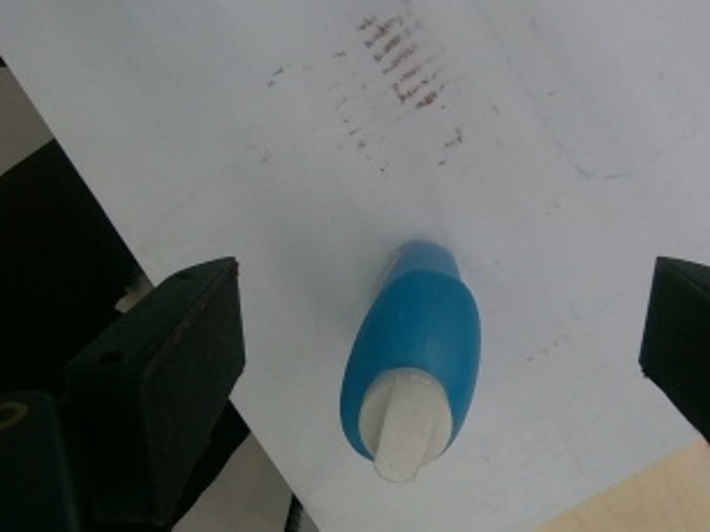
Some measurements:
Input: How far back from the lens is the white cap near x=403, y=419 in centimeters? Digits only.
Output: 16.8
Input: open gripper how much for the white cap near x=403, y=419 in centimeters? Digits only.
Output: 3.2
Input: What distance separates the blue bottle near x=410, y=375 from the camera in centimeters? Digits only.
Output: 17.8
